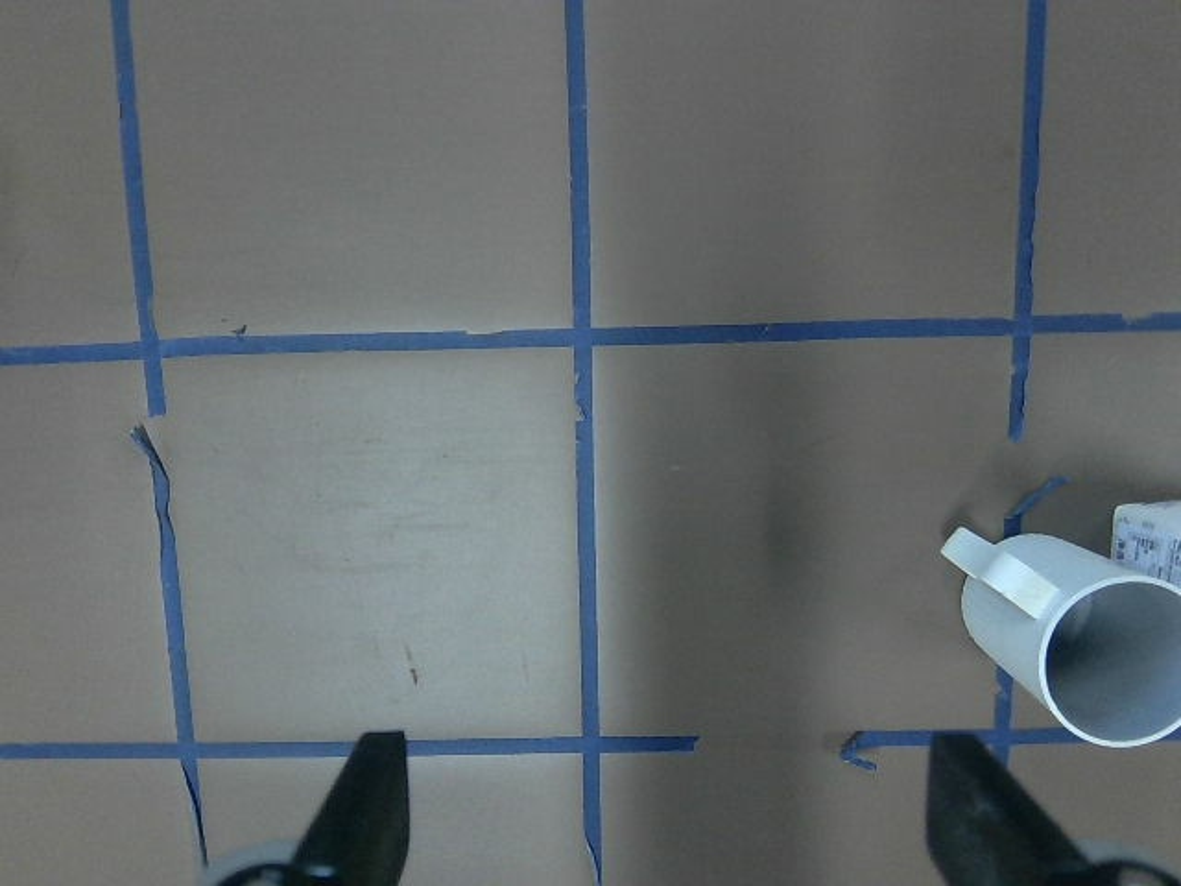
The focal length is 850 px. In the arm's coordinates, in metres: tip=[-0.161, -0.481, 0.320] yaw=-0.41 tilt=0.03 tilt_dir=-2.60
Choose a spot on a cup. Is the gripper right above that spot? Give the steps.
Cup: pixel (1084, 628)
Going straight down, the gripper lands at: (628, 472)
Gap right in the image ≈ 0.256 m
Gap up in the image ≈ -0.089 m
Image right, in the arm's axes = (cos(yaw), sin(yaw)) = (cos(-0.41), sin(-0.41)) = (0.917, -0.399)
Image up, in the arm's axes = (-sin(yaw), cos(yaw)) = (0.399, 0.917)
Move = gap right × image right + gap up × image up = 0.256 × (0.917, -0.399) + (-0.089) × (0.399, 0.917) = (0.199, -0.184) m
New position = tip + move = (-0.161, -0.481) + (0.199, -0.184) = (0.038, -0.665) m
Distance to move = √(0.199² + (-0.184)²) = 0.271 m
Lined up (within 0.02 m)? 0.271 ≥ 0.02, so no
